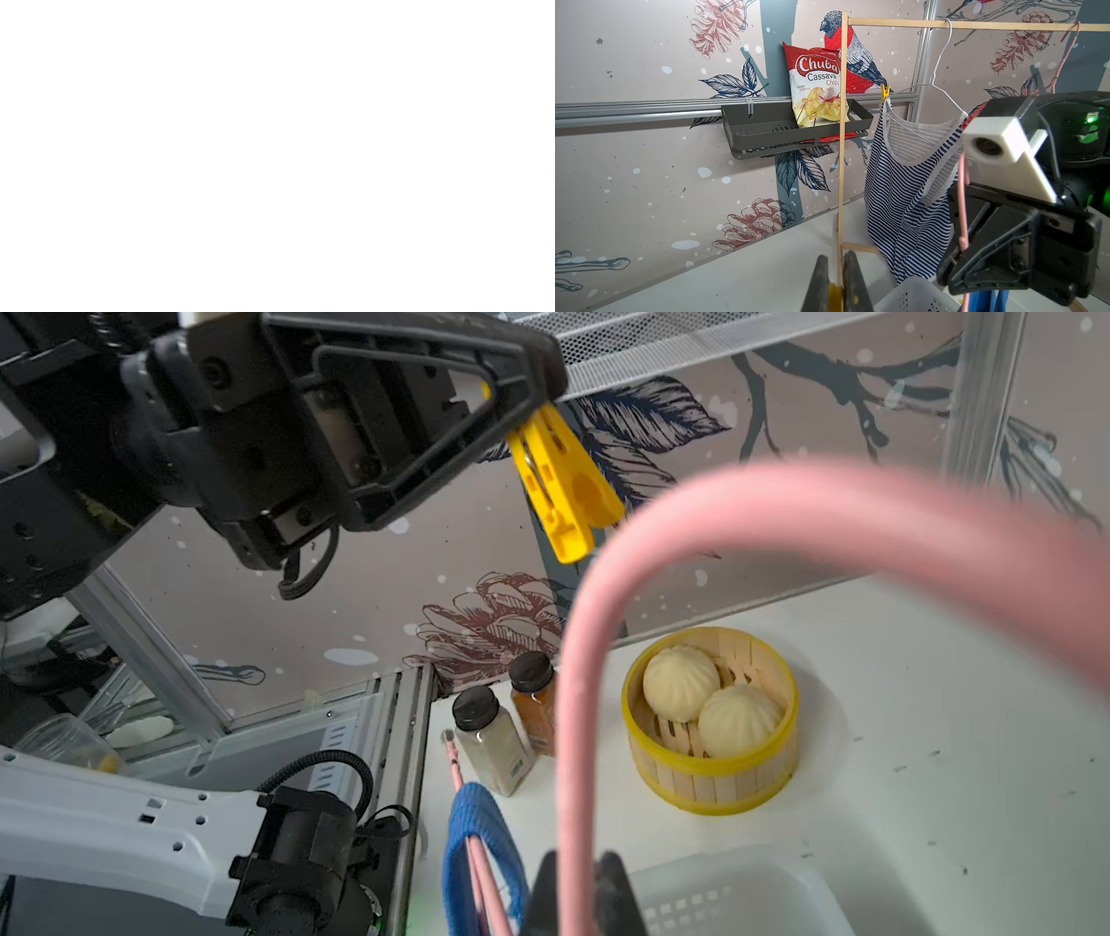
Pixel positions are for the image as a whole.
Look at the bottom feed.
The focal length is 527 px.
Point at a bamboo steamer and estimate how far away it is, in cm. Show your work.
Location: (722, 785)
Opposite edges: (710, 626), (710, 815)
Span in the image = 815 - 626 = 189 px
Physical span: about 17.5 cm
Depth = focal length * physical span / span in the image = 527 * 17.5 / 189 = 48.8 cm
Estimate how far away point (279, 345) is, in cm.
14.4
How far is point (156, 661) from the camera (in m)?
0.642
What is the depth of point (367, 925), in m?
0.449
